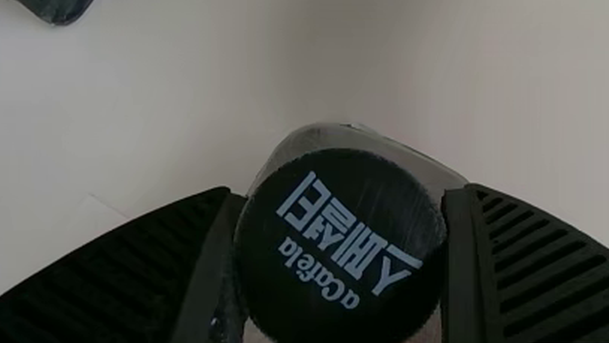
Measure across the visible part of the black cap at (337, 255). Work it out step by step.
Physical size ≈ 3.7 cm
Edges: (237, 255), (442, 255)
Size in pixels = 442 − 237 = 205 px
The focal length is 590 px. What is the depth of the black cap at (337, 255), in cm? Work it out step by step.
Distance = focal length × physical size / size in pixels = 590 × 3.7 / 205 = 10.6 cm
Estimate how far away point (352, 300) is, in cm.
10.4
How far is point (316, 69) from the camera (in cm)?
28.4
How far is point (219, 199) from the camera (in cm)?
11.7
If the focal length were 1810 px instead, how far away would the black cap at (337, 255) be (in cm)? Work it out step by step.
Distance = focal length × physical size / size in pixels = 1810 × 3.7 / 205 = 32.7 cm
